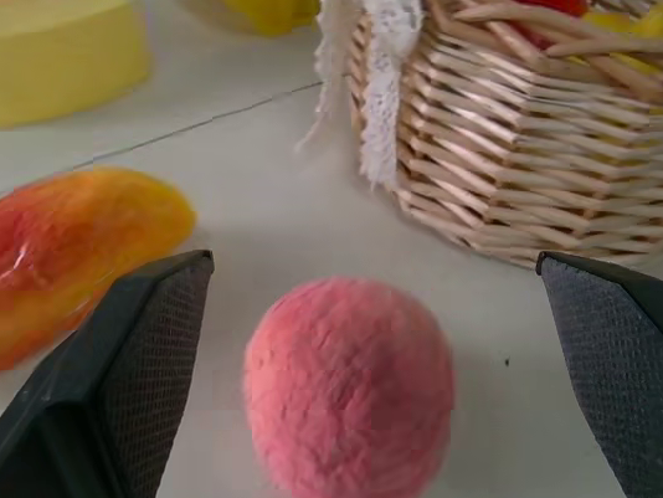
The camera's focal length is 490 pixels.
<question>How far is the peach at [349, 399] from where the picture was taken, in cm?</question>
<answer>11.1 cm.</answer>
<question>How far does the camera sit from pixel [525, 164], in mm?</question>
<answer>179 mm.</answer>
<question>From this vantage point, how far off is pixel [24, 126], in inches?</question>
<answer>10.7 in.</answer>
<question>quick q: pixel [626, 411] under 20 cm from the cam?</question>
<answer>Yes.</answer>
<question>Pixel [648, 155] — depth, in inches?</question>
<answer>6.5 in.</answer>
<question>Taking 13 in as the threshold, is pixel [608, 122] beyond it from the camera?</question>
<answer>No.</answer>
